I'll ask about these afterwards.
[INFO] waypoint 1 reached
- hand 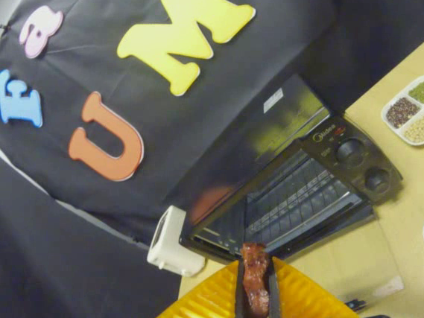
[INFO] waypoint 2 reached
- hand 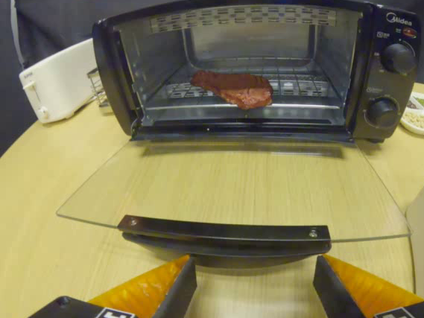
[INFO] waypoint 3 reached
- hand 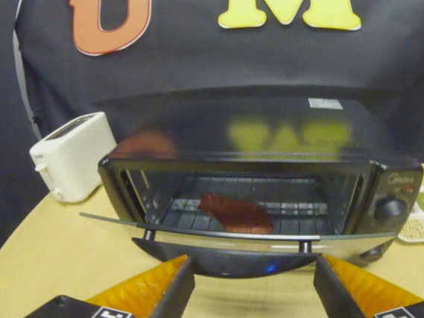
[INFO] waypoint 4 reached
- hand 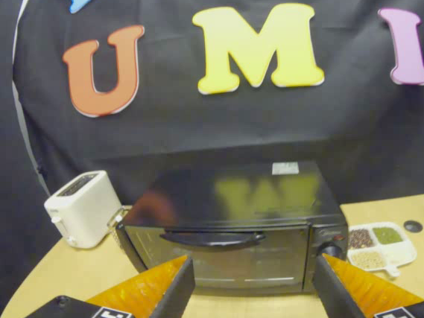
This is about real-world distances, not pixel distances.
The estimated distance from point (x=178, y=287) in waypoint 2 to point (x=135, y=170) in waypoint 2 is 0.200 meters.
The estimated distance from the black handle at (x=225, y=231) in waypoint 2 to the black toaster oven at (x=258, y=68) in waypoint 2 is 0.367 meters.
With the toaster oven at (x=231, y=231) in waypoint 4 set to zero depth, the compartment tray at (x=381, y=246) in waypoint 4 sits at 0.085 meters.
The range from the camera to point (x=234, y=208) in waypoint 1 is 0.512 meters.
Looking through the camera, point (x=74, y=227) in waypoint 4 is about 0.532 meters away.
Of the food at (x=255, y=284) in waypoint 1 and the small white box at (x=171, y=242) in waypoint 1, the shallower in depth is the food.
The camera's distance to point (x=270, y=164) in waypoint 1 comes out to 0.276 meters.
